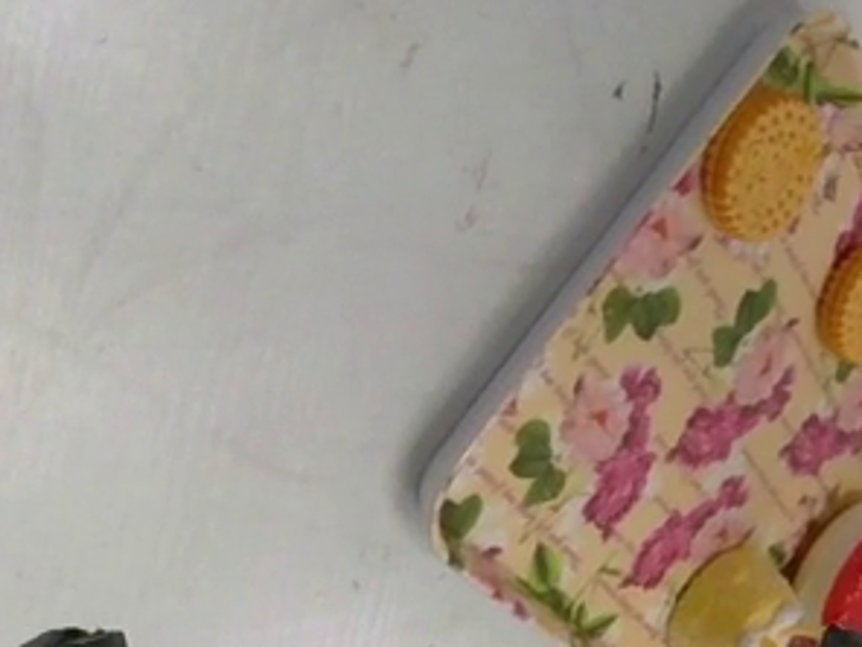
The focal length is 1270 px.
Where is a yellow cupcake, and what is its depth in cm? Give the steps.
Location: (761, 161)
Edge pixels: (732, 234), (789, 93)
Apparent size = sqrt((789 - 732)^2 + (234 - 93)^2) = 152 px
Physical size ≈ 4.7 cm
Depth = focal length * physical size / apparent size = 1270 * 4.7 / 152 = 39.3 cm
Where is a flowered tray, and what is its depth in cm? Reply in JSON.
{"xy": [677, 438], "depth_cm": 46.2}
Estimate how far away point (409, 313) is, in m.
0.36
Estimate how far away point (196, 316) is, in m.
0.32
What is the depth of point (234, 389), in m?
0.34
